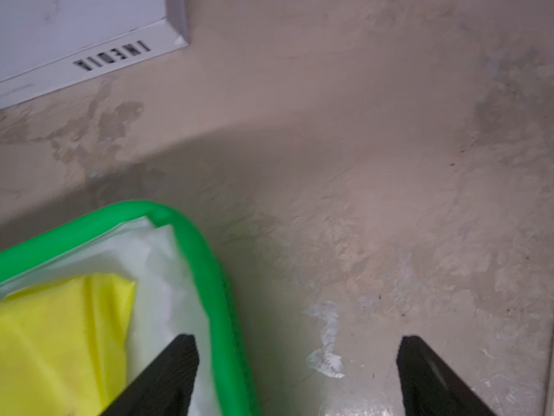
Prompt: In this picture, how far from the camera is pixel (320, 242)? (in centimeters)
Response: Approximately 25.3 cm.

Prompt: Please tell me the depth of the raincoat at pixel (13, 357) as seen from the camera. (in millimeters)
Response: Approximately 181 mm.

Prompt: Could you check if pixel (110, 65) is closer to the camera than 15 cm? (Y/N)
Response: N.

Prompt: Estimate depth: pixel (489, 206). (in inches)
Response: Approximately 8.6 in.

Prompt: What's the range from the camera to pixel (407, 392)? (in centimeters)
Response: Approximately 8.9 cm.

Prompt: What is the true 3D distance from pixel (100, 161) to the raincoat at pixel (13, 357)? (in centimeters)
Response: Approximately 20.4 cm.

